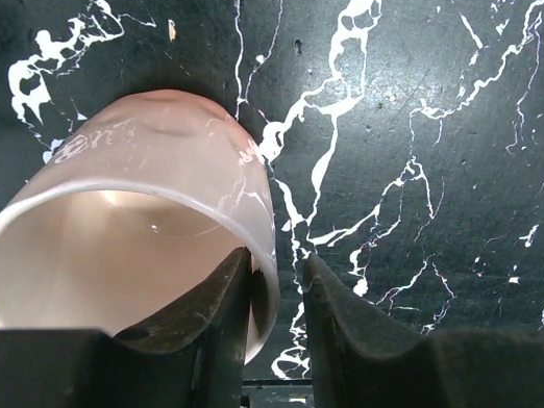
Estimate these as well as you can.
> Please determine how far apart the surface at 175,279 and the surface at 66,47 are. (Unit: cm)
10.7 cm
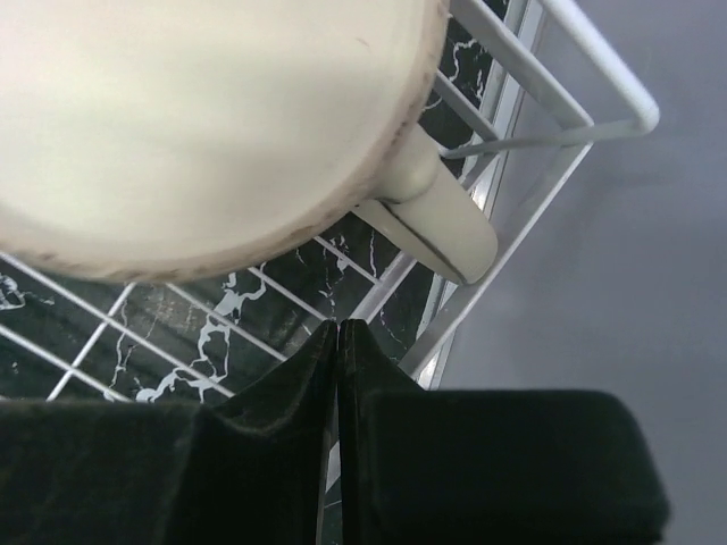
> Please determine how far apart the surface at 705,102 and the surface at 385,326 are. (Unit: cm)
17.1 cm
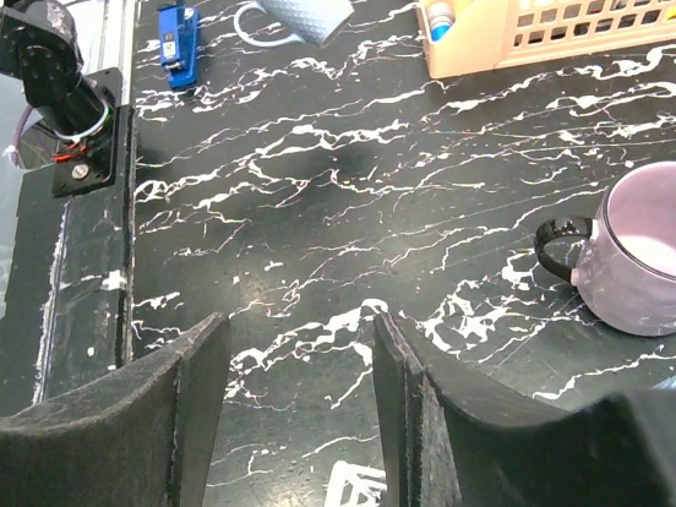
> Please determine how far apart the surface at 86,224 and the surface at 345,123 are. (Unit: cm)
28.3 cm
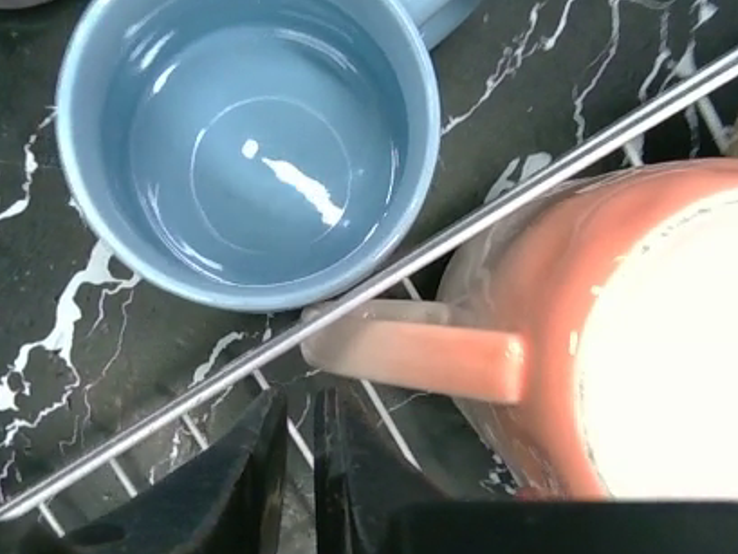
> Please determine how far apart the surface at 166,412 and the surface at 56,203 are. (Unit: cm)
9.4 cm
